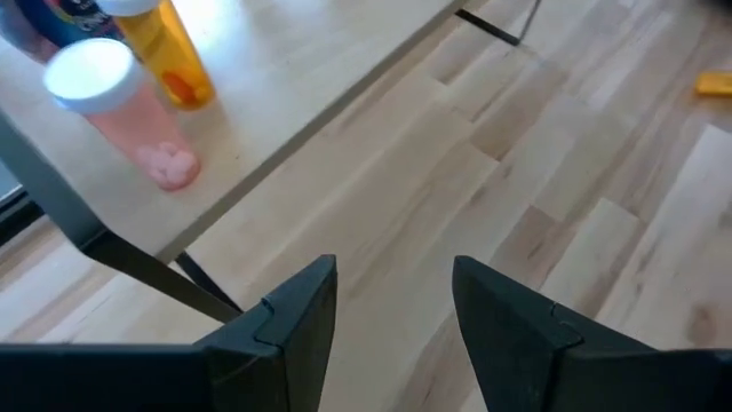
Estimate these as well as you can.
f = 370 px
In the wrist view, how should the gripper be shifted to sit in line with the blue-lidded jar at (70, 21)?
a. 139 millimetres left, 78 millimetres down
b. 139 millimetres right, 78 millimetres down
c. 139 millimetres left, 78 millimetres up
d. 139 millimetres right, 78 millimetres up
c.
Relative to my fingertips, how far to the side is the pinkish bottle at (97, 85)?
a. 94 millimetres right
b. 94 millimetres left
b.
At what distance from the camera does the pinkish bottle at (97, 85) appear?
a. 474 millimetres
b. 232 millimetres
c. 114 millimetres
c.
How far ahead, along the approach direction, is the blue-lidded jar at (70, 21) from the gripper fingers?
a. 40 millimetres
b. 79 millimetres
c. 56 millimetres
b.
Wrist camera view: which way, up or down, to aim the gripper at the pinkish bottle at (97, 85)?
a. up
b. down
a.
